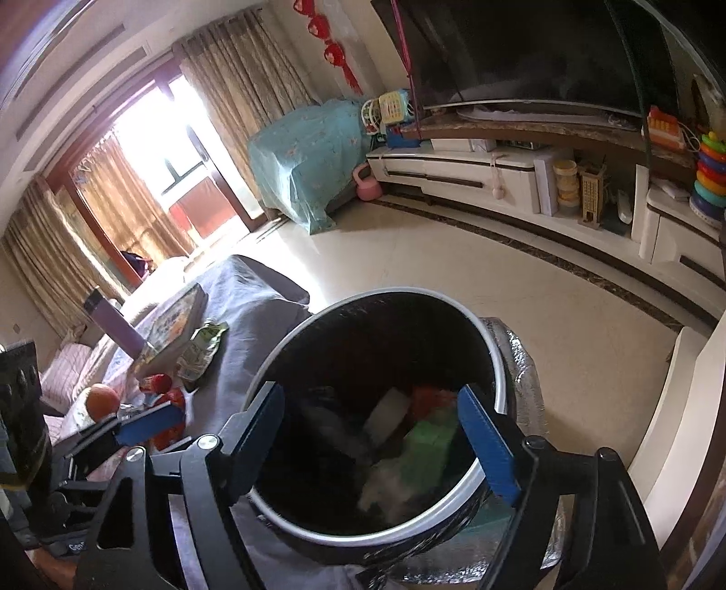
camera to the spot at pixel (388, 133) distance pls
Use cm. 134.2 cm
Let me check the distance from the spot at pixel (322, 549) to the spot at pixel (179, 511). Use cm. 17.7 cm
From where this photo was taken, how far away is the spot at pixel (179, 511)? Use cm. 17.1 cm
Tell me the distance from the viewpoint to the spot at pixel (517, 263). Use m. 0.844 m
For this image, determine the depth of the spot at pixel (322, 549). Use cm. 11.6 cm
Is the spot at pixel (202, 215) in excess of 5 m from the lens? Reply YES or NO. NO
